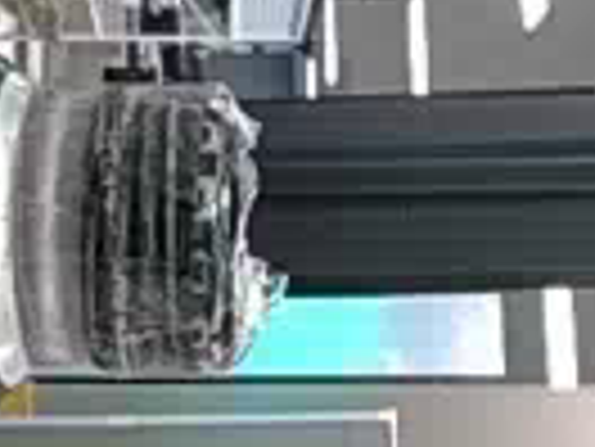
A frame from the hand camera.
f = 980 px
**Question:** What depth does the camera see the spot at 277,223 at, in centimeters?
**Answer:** 157.2 centimeters

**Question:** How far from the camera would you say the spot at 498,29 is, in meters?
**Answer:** 5.100 meters

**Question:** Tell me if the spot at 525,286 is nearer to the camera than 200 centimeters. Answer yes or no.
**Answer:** yes

